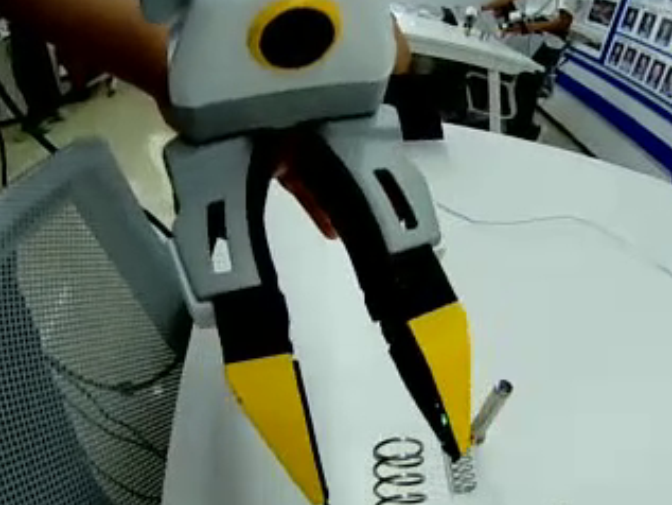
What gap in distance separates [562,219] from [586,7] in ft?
12.981

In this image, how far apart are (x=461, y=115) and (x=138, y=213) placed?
2401 mm

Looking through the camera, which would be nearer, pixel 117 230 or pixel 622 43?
pixel 117 230

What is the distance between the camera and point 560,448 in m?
0.273

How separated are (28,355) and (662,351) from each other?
55.3cm

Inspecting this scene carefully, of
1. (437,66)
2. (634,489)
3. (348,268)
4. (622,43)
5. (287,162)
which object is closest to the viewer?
(287,162)

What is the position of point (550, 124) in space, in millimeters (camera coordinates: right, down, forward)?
(2054, -1356, 3973)

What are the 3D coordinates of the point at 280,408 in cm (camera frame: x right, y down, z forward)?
(-1.8, 4.6, 12.9)

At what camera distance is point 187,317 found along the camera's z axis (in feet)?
1.180

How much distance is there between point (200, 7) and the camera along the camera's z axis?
0.112m

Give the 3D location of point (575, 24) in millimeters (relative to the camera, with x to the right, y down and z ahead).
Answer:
(2110, -2280, 3408)

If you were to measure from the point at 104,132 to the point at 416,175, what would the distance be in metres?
3.175

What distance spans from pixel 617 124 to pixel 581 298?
3.298m

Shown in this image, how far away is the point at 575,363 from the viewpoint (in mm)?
345

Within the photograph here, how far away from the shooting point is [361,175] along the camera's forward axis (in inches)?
6.11

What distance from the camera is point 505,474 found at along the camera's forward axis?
0.838 ft

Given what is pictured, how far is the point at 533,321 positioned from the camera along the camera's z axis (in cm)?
38.4

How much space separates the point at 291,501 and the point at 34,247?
0.222 metres

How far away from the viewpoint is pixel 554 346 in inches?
14.20

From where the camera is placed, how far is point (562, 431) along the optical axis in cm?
28.6

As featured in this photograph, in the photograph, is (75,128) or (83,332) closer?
(83,332)

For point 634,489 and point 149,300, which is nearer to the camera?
point 634,489

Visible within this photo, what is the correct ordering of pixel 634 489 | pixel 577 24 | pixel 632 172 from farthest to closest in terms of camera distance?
1. pixel 577 24
2. pixel 632 172
3. pixel 634 489
